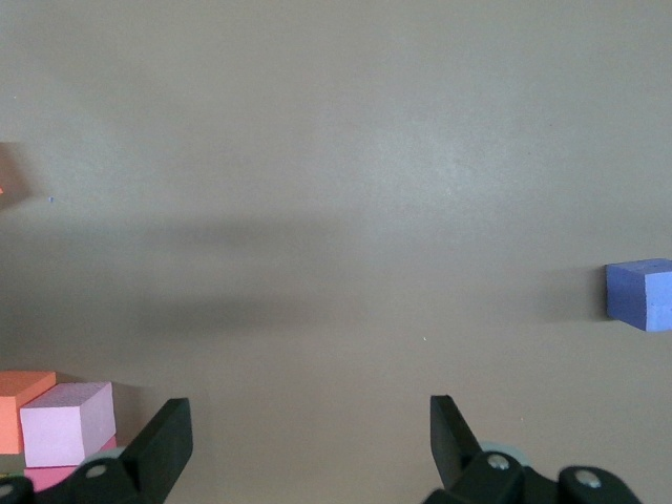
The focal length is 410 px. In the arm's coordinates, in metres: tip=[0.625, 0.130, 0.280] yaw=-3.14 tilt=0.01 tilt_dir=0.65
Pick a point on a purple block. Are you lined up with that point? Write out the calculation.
Purple block: pixel (638, 294)
Where the gripper would land: (328, 276)
Offset right in the image ≈ 0.310 m
Offset up in the image ≈ -0.012 m
Image right, in the arm's axes = (cos(yaw), sin(yaw)) = (cos(-3.14), sin(-3.14)) = (-1.000, -0.002)
Image up, in the arm's axes = (-sin(yaw), cos(yaw)) = (0.002, -1.000)
Move = offset right × image right + offset up × image up = 0.310 × (-1.000, -0.002) + (-0.012) × (0.002, -1.000) = (-0.310, 0.011) m
Target = tip + move = (0.625, 0.130) + (-0.310, 0.011) = (0.315, 0.141) m
Distance to move = √((-0.310)² + 0.011²) = 0.310 m
Lined up (within 0.02 m)? 0.310 ≥ 0.02, so no
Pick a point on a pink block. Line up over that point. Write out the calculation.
Pink block: pixel (69, 423)
Where the gripper would land: (328, 276)
Offset right in the image ≈ -0.258 m
Offset up in the image ≈ -0.137 m
Image right, in the arm's axes = (cos(yaw), sin(yaw)) = (cos(-3.14), sin(-3.14)) = (-1.000, -0.002)
Image up, in the arm's axes = (-sin(yaw), cos(yaw)) = (0.002, -1.000)
Move = offset right × image right + offset up × image up = -0.258 × (-1.000, -0.002) + (-0.137) × (0.002, -1.000) = (0.258, 0.138) m
Target = tip + move = (0.625, 0.130) + (0.258, 0.138) = (0.883, 0.268) m
Distance to move = √(0.258² + 0.138²) = 0.293 m
Lined up before the move (within 0.02 m)? 0.293 ≥ 0.02, so no
